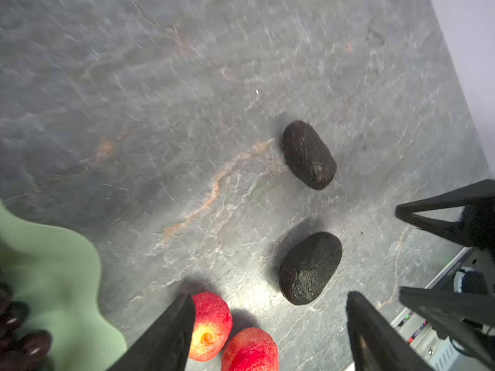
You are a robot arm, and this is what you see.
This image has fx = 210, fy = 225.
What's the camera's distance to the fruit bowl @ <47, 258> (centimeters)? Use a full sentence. The range from the camera to the fruit bowl @ <47, 258> is 16.0 centimeters.
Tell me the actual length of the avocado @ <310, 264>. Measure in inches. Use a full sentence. The physical length of the avocado @ <310, 264> comes to roughly 3.4 inches.
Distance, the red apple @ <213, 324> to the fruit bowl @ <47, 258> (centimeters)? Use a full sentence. The 3D distance between the red apple @ <213, 324> and the fruit bowl @ <47, 258> comes to 13.7 centimeters.
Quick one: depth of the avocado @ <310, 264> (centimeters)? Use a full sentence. In this image, the depth of the avocado @ <310, 264> is roughly 23.0 centimeters.
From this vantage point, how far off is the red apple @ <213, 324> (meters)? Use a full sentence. The red apple @ <213, 324> sits 0.187 meters from the camera.
